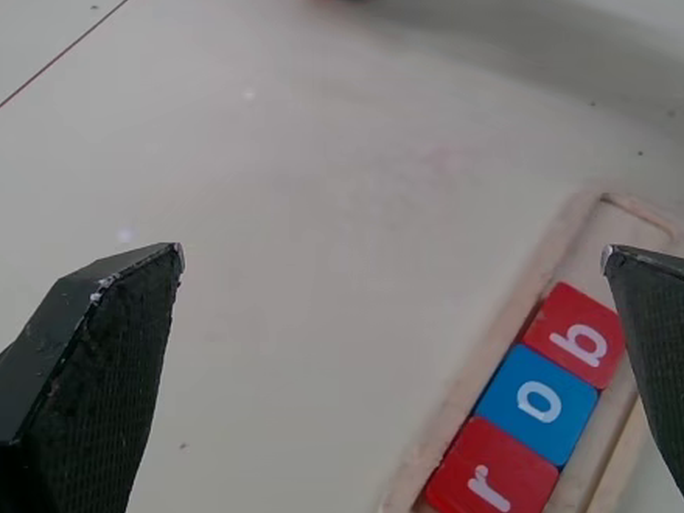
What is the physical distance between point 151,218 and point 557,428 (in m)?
0.161

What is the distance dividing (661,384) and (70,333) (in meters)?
0.078

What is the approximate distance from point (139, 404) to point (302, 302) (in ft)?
0.452

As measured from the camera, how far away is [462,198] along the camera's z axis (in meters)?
0.252

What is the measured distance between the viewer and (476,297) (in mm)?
226

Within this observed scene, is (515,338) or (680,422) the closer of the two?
(680,422)

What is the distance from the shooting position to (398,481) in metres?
0.188

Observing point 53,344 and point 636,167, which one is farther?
point 636,167

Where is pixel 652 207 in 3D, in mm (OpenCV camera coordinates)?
(127, -20, 250)

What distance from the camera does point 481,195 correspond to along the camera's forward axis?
253 millimetres

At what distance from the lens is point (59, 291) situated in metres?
0.074

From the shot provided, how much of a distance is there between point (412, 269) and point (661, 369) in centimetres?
14.6

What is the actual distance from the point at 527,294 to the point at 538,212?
4.2 cm

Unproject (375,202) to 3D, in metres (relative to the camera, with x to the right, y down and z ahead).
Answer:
(0.013, -0.022, 0.248)

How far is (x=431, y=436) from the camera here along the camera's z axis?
0.643ft

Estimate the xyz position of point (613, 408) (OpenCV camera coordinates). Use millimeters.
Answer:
(89, 50, 204)

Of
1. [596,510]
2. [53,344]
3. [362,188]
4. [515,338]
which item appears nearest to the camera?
[53,344]

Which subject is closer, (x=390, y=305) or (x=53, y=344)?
(x=53, y=344)

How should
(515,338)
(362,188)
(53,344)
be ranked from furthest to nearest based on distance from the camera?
1. (362,188)
2. (515,338)
3. (53,344)

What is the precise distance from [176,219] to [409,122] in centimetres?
11.1

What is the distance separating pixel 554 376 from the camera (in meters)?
0.203

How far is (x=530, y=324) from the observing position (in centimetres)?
22.2

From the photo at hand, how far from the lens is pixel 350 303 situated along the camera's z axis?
0.221m
